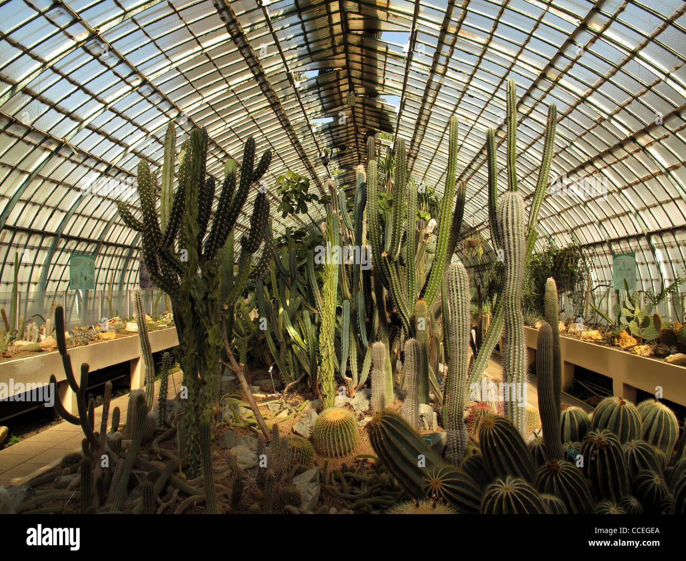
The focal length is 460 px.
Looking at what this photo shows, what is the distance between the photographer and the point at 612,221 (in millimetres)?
16750

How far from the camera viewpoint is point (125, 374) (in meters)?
10.9

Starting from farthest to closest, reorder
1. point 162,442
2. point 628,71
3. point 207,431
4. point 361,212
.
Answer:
point 628,71
point 361,212
point 162,442
point 207,431

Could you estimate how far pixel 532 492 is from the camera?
90.5 inches

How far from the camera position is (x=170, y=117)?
14125mm

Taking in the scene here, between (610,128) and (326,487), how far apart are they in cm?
1334

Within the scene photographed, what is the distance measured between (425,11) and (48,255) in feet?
45.5

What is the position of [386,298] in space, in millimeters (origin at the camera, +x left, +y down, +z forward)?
(-614, 249, 6465)

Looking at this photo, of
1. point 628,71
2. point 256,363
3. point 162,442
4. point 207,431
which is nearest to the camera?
point 207,431

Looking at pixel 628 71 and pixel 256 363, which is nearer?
pixel 256 363

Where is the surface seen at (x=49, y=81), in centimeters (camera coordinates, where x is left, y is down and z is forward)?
(664, -450, 1036)

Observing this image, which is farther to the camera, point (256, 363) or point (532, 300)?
point (532, 300)

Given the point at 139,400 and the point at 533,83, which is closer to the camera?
the point at 139,400

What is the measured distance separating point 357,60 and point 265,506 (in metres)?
14.9

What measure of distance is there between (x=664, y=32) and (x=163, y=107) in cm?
1249

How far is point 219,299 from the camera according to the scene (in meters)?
3.67

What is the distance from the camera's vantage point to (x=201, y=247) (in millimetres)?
3807

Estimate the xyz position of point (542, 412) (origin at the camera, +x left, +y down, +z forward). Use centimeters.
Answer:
(-141, 93, 324)

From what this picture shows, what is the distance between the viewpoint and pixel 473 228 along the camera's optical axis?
945 inches

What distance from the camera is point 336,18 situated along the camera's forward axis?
12719mm

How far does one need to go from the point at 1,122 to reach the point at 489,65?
12595 millimetres

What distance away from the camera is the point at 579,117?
44.1 feet

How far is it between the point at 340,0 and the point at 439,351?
9312 millimetres
